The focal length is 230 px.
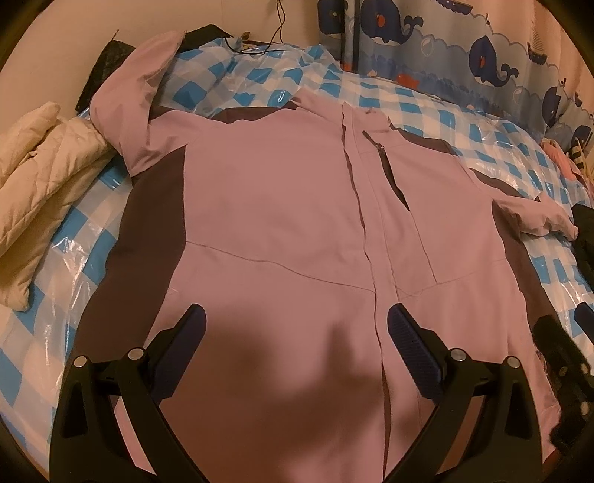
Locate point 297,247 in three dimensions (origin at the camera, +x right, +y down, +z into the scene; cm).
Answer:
(0.3, 0.3, 21.0)

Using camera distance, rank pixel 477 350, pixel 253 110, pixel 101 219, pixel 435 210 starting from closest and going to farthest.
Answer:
1. pixel 477 350
2. pixel 101 219
3. pixel 435 210
4. pixel 253 110

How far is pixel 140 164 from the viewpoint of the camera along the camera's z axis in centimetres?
18.2

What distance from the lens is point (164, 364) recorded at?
67mm

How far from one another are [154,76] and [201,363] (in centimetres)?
37.9

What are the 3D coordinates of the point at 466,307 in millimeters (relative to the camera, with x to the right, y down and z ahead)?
(186, 68, 189)

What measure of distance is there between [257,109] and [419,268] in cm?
34.5

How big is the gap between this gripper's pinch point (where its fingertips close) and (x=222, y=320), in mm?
73

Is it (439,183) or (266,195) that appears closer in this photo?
(266,195)

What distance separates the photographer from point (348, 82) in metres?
0.54

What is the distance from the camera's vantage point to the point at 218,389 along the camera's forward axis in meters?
0.14

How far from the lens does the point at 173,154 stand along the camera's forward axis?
0.21m

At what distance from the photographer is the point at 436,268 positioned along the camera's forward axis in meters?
0.21

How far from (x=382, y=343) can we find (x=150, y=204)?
0.24m

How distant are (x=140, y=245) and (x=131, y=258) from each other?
1.5 cm

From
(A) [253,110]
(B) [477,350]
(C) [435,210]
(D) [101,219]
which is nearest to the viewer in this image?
(B) [477,350]

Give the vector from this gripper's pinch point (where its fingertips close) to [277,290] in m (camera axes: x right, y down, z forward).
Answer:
(-0.014, 0.003, 0.056)

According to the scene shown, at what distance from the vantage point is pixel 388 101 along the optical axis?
0.50m

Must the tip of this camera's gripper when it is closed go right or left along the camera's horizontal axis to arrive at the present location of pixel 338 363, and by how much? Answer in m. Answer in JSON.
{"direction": "right", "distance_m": 0.034}

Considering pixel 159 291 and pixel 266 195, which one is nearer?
pixel 159 291

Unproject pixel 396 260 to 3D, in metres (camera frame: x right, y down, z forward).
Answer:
(0.103, 0.016, 0.216)

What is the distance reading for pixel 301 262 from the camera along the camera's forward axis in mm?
202

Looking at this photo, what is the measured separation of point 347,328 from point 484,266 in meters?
0.21

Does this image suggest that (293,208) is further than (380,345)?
Yes

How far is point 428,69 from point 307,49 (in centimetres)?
48.1

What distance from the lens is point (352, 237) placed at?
22.5 centimetres

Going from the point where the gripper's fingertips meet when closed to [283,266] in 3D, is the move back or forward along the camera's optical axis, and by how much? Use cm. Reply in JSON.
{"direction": "forward", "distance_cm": 6.8}
